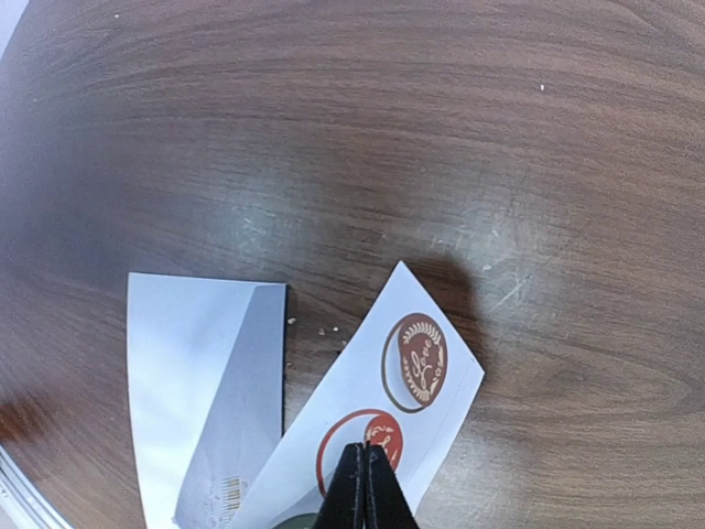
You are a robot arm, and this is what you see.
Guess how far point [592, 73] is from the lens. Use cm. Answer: 14.1 cm.
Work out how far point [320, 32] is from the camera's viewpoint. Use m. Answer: 0.181 m.
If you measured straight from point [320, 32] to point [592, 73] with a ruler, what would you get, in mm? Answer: 145 mm.
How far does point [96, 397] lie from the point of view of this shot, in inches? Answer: 8.2 in.
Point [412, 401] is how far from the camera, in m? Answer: 0.110 m.
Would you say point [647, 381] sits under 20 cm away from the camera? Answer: Yep.
